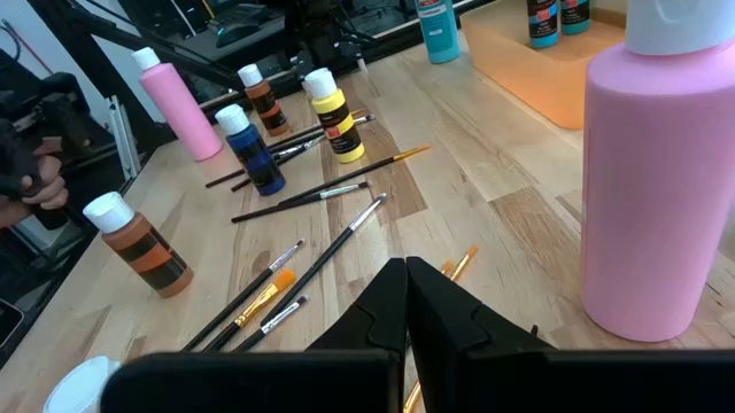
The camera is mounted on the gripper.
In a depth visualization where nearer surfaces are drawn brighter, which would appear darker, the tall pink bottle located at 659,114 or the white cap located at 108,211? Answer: The white cap
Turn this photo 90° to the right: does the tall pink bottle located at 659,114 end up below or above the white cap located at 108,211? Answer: Below
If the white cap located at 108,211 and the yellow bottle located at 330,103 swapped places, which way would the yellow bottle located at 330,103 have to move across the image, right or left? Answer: Left
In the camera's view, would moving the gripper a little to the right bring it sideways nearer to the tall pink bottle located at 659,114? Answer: Yes
